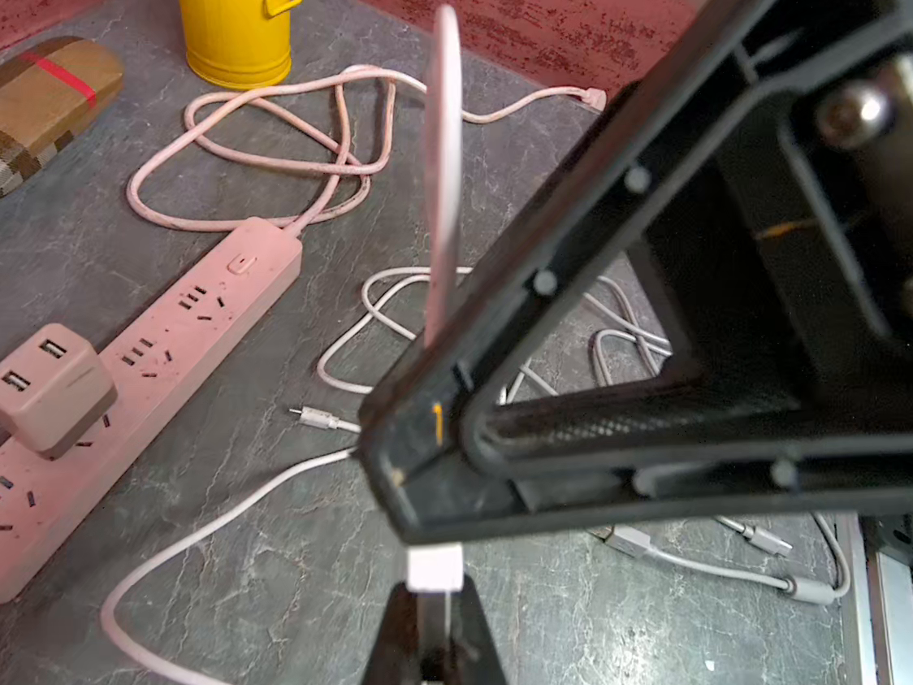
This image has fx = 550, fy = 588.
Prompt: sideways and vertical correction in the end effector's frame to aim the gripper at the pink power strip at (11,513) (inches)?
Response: To center the pink power strip at (11,513) on the tool axis, the gripper moves 7.3 in to the left and 4.0 in down.

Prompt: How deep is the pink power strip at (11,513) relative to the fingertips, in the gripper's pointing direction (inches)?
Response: The pink power strip lies ahead of the gripper tips, along the gripper axis, by 4.4 in.

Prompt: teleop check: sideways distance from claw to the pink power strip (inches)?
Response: I need to move sideways to line up with the pink power strip, and the move is 7.3 in to the left.

